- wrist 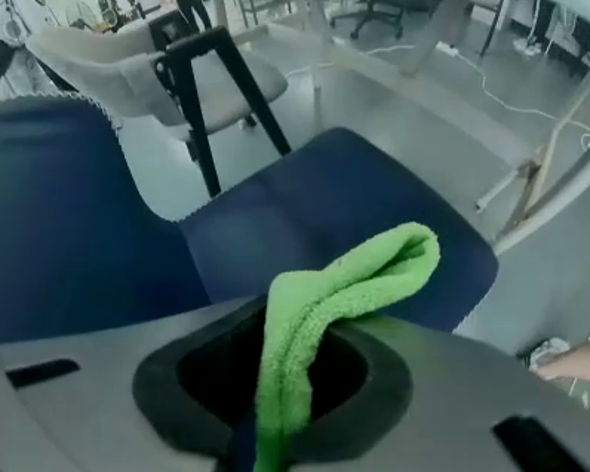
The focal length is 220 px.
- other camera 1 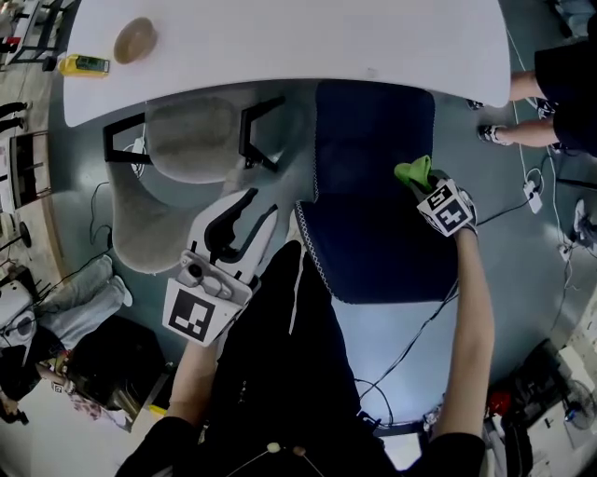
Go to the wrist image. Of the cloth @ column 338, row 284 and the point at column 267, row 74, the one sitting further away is the point at column 267, row 74.
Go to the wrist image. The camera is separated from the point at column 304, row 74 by 110.4 centimeters.
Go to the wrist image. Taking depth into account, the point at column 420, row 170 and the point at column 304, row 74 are 88.2 centimeters apart.
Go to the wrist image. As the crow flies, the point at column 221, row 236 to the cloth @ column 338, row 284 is 27.6 centimeters.
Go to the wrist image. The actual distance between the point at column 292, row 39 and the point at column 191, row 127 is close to 56.5 centimeters.
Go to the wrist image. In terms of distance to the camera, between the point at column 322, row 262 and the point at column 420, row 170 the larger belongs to the point at column 420, row 170.
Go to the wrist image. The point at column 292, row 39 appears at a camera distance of 59.7 centimeters.
